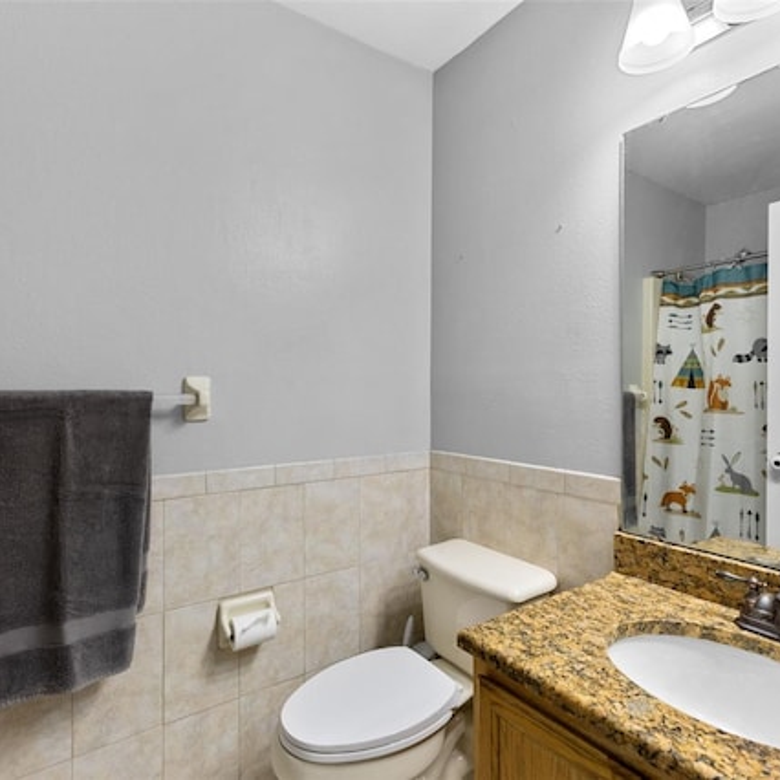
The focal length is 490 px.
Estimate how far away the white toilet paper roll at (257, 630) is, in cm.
135.2
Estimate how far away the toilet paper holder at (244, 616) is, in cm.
138.2
